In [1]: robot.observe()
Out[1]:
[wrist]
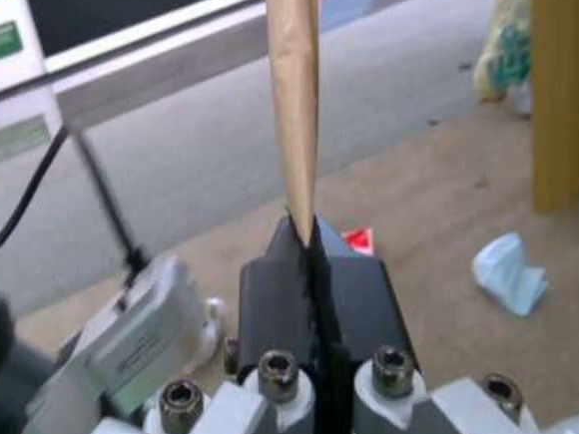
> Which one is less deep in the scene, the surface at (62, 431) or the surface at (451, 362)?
Of the surface at (62, 431) and the surface at (451, 362), the one in front from the camera's view is the surface at (62, 431).
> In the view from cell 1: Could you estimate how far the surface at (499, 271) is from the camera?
The surface at (499, 271) sits 32.4 inches from the camera.
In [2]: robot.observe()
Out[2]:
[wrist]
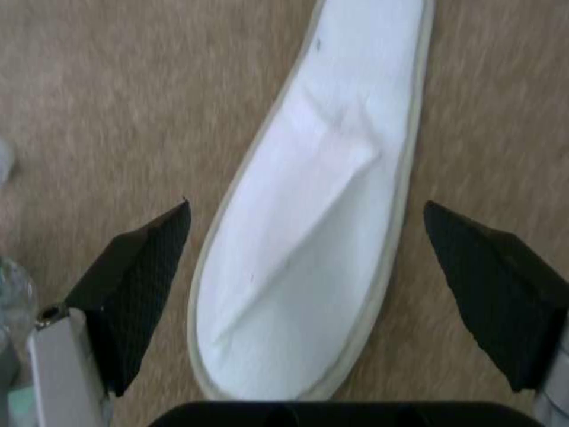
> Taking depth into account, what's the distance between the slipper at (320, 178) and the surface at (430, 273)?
The 3D distance between the slipper at (320, 178) and the surface at (430, 273) comes to 2.9 inches.
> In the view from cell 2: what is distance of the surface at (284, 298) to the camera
The z-distance from the camera to the surface at (284, 298) is 6.1 inches.
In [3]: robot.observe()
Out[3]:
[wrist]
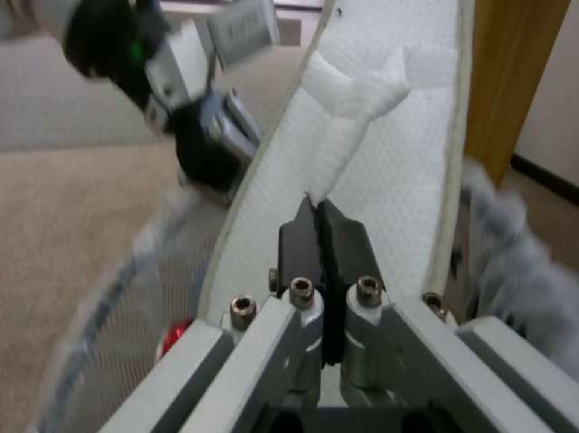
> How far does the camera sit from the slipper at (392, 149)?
In camera coordinates, the slipper at (392, 149) has a depth of 6.0 inches.
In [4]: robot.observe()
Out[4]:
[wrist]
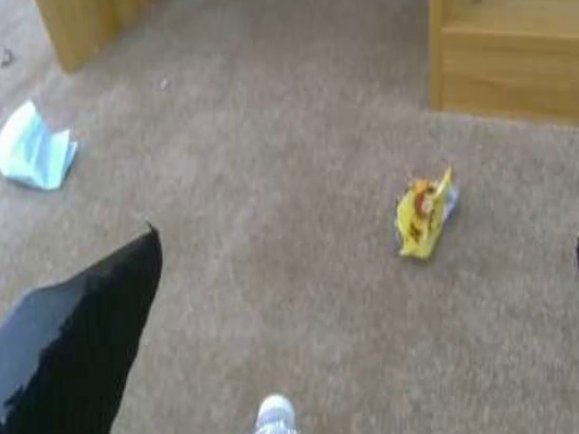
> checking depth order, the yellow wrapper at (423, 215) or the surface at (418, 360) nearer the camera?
In the comparison between the yellow wrapper at (423, 215) and the surface at (418, 360), the closer to the camera is the surface at (418, 360).
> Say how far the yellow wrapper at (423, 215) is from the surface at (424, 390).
The vector from the yellow wrapper at (423, 215) to the surface at (424, 390) has a length of 6.2 inches.
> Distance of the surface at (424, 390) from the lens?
Seen from the camera, the surface at (424, 390) lies at a depth of 17.3 inches.
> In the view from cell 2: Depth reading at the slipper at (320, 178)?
The depth at the slipper at (320, 178) is 6.7 inches.
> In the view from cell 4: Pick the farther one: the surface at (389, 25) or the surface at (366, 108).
Looking at the surface at (389, 25) and the surface at (366, 108), the one further back is the surface at (389, 25).
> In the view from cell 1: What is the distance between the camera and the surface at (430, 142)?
The distance between the lens and the surface at (430, 142) is 57.3 inches.
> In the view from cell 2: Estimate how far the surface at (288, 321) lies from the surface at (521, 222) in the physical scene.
As the crow flies, the surface at (521, 222) to the surface at (288, 321) is 5.2 inches.
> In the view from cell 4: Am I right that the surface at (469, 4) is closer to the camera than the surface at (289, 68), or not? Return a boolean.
true
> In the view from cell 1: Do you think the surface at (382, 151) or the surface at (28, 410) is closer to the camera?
Of the two, the surface at (382, 151) and the surface at (28, 410), the one nearest the camera is the surface at (28, 410).
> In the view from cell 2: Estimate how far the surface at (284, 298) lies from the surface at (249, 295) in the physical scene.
Between the surface at (249, 295) and the surface at (284, 298), the distance is 0.8 inches.
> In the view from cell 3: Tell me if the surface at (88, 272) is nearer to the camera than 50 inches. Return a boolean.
true
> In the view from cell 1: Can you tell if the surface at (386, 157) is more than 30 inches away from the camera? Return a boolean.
true
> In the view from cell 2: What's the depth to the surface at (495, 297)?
The estimated depth of the surface at (495, 297) from the camera is 3.2 inches.
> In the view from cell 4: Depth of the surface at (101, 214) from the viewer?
The range from the camera to the surface at (101, 214) is 27.4 inches.
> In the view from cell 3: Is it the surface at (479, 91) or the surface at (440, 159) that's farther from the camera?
Of the surface at (479, 91) and the surface at (440, 159), the one sitting further away is the surface at (479, 91).
